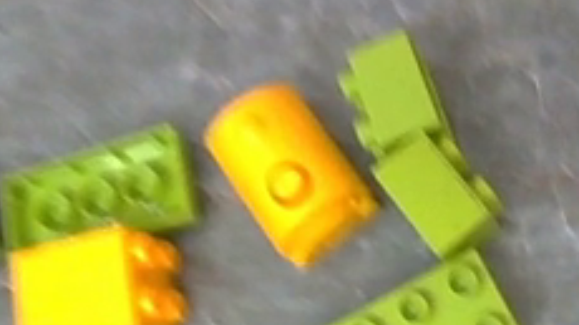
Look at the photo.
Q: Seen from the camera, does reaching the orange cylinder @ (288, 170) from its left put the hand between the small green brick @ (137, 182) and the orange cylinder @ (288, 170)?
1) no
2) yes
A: 2
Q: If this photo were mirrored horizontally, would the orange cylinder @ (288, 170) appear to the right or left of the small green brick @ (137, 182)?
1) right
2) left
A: 2
